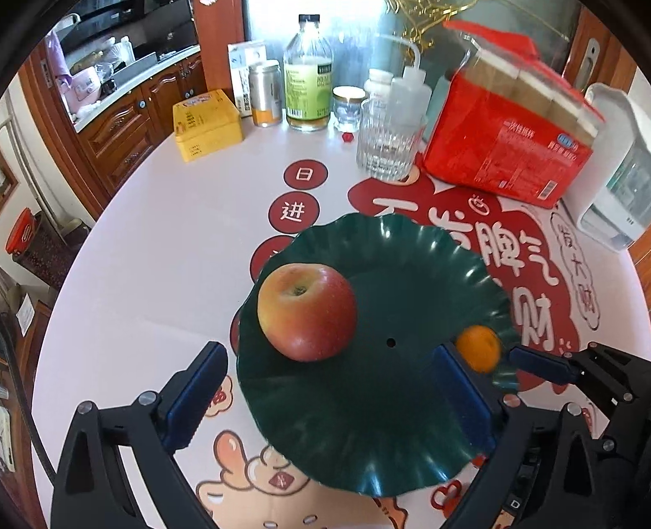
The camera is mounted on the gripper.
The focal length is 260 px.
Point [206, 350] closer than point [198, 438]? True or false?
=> True.
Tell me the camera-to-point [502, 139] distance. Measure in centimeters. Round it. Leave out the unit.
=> 23
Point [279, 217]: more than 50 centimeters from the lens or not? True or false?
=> False.
